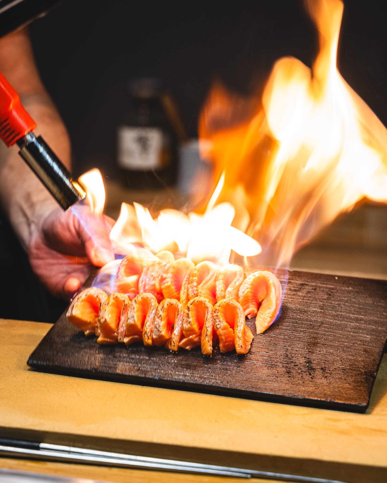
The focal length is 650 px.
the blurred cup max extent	7.6 cm.
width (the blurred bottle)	8.5 cm.
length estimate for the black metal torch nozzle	7.2 cm.
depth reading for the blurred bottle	87.1 cm.
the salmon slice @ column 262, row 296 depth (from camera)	60.5 cm.
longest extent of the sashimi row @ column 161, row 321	15.9 cm.
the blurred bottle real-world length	15.0 cm.
